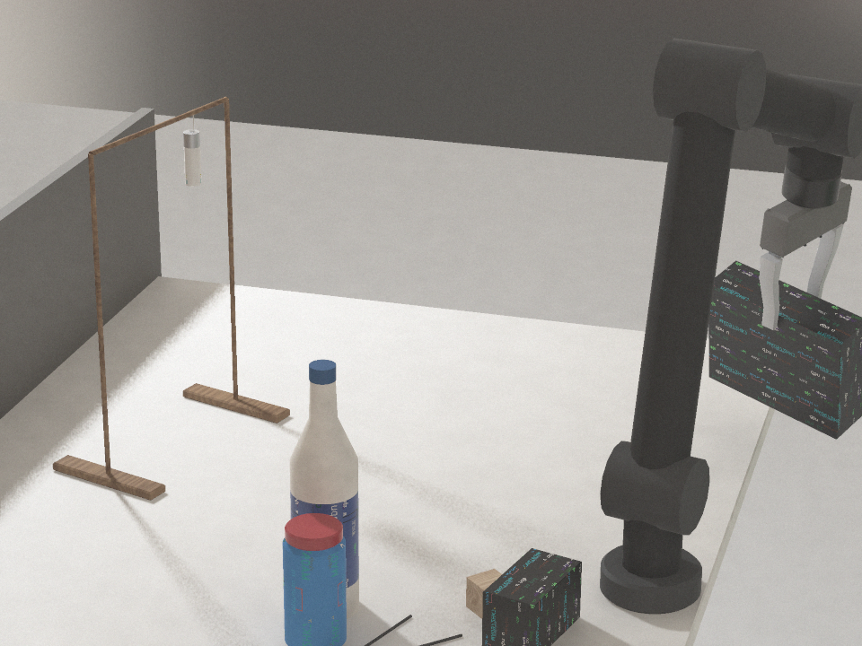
In terms of distance to the camera, which is greater: the jar at column 314, row 581 or the box at column 788, row 355? Answer in a sentence. The box is more distant.
Check: the battery at column 192, row 158 nearer than 4 m to camera? Yep.
how far away is the point at column 657, row 466 from the camera in this shot
Tell me briefly. Somewhere near 2.49 m.
What's the camera depth reading for the point at column 640, row 553? Tell me briefly. Looks like 2.53 m.
Estimate the camera's range to the point at column 709, row 353. Answer in a sentence. I'd estimate 2.95 m.
Estimate the camera's range to the point at column 784, row 232. Answer in a sentence. It's roughly 2.72 m from the lens.
